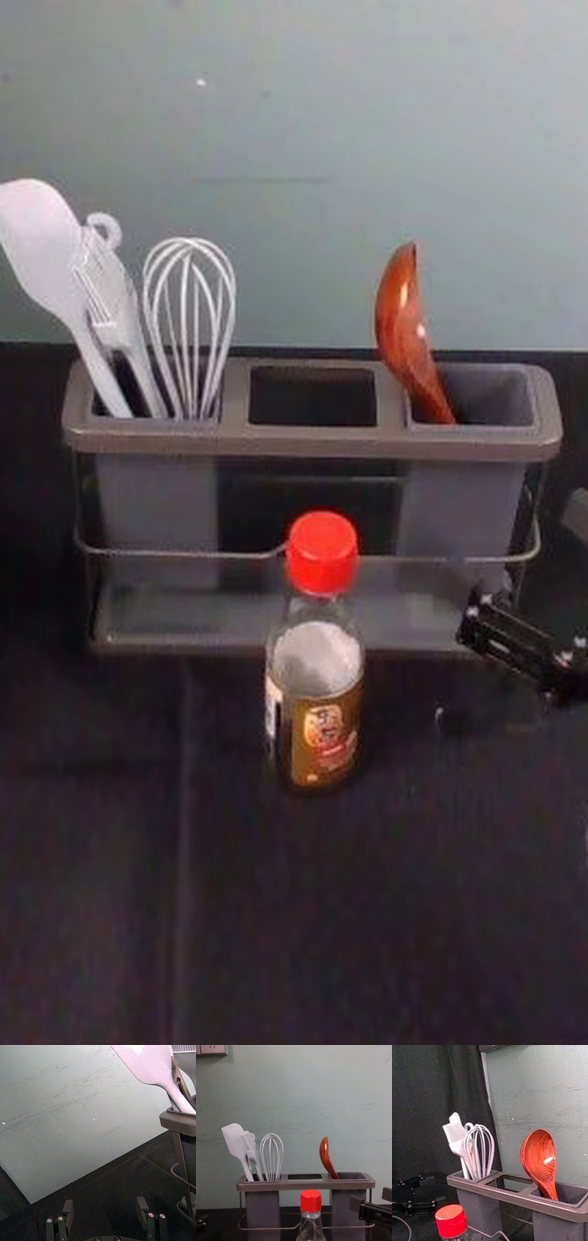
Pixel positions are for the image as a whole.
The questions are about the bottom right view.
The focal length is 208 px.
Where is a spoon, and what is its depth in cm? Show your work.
Position in the image: (540, 1160)
Endpoints: (536, 1130), (539, 1190)
Size in pixels = √((539 - 536)² + (1190 - 1130)²) = 60 px
Real size ≈ 7.6 cm
Distance from the camera = focal length × real size / size in pixels = 208 × 7.6 / 60 = 26.3 cm
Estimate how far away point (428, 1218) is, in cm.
53.9
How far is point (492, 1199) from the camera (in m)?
0.34
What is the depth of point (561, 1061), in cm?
72.0
